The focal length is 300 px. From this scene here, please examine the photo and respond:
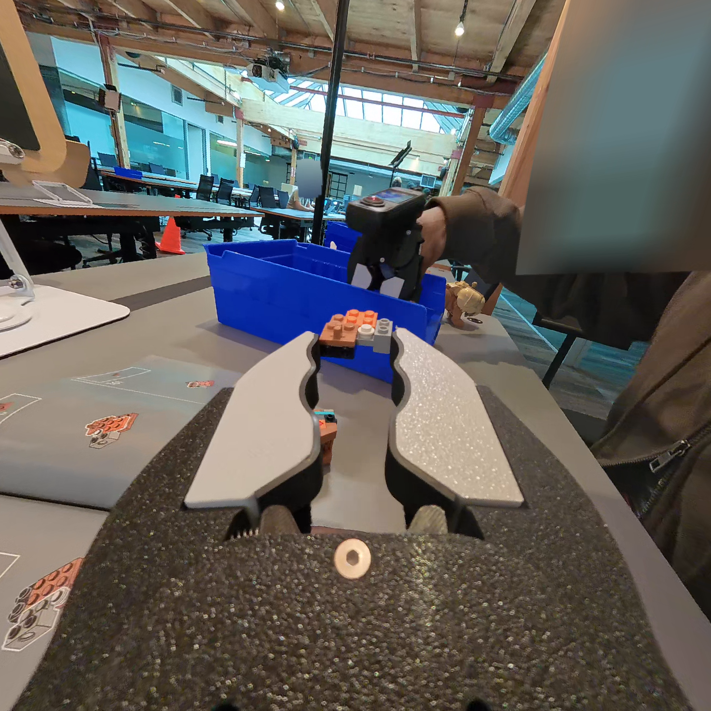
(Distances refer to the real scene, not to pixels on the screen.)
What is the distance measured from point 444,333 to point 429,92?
20.721 feet

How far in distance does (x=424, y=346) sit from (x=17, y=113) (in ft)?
1.76

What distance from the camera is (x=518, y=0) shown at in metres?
3.12

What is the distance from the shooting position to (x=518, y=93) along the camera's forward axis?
3816mm

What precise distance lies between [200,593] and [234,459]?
0.03 meters

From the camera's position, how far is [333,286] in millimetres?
318

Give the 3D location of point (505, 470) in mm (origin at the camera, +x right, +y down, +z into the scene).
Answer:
(34, 26, 68)

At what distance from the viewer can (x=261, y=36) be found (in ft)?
16.00

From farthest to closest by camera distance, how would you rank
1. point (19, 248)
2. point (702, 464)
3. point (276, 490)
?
point (19, 248), point (702, 464), point (276, 490)

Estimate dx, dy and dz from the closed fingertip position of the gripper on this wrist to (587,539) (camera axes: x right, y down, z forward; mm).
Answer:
(44, 44, -88)

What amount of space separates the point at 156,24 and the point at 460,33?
484.8 centimetres

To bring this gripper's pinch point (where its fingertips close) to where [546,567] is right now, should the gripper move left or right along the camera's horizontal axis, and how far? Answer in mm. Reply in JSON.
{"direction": "right", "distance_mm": 34}

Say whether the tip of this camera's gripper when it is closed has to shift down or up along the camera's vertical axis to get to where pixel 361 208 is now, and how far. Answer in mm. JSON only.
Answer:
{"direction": "up", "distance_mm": 128}

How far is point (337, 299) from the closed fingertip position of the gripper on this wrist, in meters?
0.19

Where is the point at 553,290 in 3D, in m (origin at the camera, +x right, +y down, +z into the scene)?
(0.273, -0.089, 0.411)

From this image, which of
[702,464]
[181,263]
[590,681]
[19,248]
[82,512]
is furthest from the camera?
[19,248]

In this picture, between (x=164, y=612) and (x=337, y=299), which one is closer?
(x=164, y=612)

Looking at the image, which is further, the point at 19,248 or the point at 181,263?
the point at 19,248

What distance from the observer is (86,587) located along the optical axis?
0.05 m

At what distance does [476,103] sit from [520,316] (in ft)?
12.32

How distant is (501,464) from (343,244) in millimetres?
988

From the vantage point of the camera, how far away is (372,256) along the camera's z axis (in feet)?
1.21

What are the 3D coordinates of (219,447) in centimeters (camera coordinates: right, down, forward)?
(-3.4, 2.3, 7.4)

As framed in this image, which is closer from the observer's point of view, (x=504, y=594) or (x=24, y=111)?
(x=504, y=594)

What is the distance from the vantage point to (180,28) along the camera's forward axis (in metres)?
4.86

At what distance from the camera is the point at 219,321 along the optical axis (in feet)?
1.36

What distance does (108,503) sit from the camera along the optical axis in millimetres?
159
